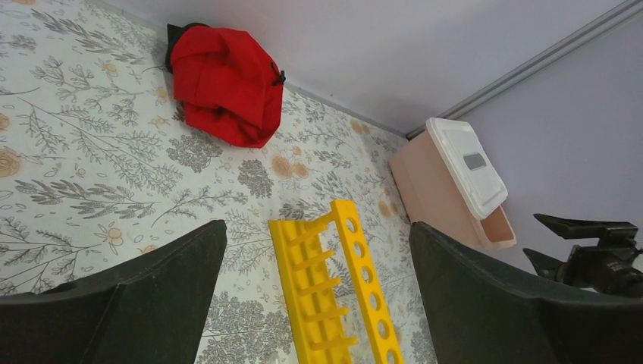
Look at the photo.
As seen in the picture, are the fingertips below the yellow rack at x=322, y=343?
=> no
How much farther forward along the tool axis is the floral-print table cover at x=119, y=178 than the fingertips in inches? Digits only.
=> 5.3
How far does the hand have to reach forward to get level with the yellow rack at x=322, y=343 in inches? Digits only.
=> 0.8
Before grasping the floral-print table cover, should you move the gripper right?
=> no
